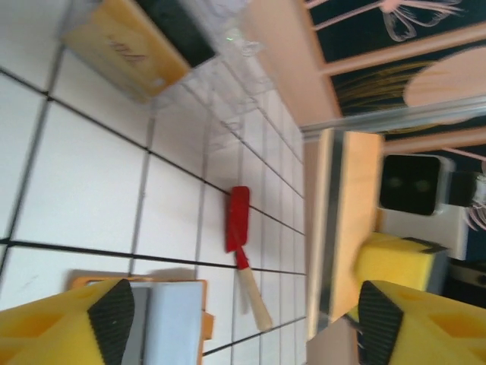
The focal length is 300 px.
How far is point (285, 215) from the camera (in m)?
0.670
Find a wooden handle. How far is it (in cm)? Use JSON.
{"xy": [262, 317], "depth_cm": 41.0}
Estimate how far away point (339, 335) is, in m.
0.741
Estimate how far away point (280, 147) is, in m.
0.681
